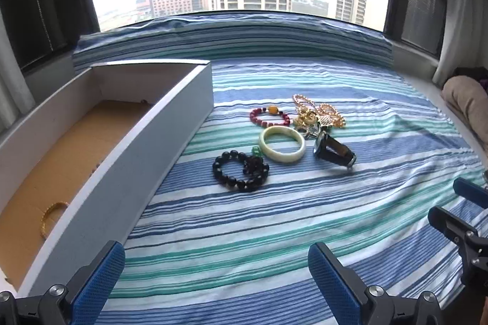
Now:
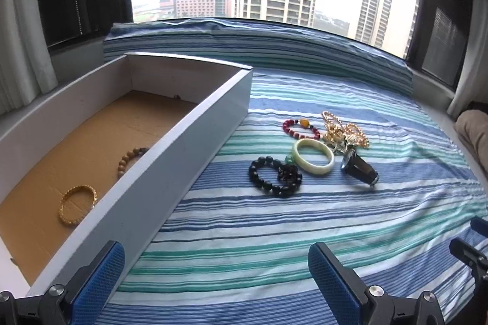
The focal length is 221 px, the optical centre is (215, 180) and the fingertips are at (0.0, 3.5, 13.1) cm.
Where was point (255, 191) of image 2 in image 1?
[220, 188]
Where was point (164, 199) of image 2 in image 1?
[130, 206]
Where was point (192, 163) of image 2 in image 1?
[154, 167]
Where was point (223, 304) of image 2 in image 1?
[190, 306]
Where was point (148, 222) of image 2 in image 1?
[116, 230]
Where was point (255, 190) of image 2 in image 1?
[220, 187]
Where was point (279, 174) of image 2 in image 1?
[245, 167]
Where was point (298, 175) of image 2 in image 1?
[264, 166]
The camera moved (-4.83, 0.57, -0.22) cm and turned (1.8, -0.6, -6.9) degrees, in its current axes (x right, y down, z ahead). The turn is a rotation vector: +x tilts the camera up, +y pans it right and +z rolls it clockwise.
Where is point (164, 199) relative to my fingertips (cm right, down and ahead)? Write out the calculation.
Same point in image 1: (130, 206)
Lens distortion: too large to triangulate
Estimated depth ≈ 24.8 cm
Right of the camera = (x − centre x) × depth / focal length = (164 − 215) × 24.8 / 221 = -5.7 cm
Down from the camera = (y − centre y) × depth / focal length = (199 − 180) × 24.8 / 221 = 2.1 cm
Offset = (right, down, depth) − fingertips = (-5.7, 2.1, 24.8) − (0.0, 3.5, 13.1) = (-5.7, -1.4, 11.7) cm
If I closed now, would that point be between the fingertips? no
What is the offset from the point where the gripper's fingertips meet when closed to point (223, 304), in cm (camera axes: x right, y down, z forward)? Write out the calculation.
Same point in image 1: (190, 306)
Lens distortion: too large to triangulate
Estimated depth ≈ 20.3 cm
Right of the camera ≈ 0.8 cm
Down from the camera ≈ 12.9 cm
Offset = (right, down, depth) − fingertips = (0.8, 12.9, 20.3) − (0.0, 3.5, 13.1) = (0.8, 9.4, 7.2) cm
If I closed now, would that point be between the fingertips? no
